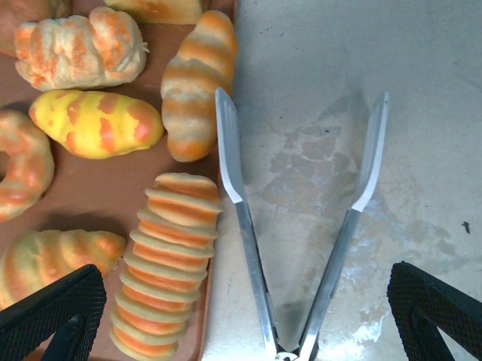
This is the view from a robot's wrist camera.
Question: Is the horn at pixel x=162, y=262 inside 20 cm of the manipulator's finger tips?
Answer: Yep.

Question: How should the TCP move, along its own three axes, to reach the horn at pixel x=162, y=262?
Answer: Left 6.1 cm, down 8.3 cm, forward 9.3 cm.

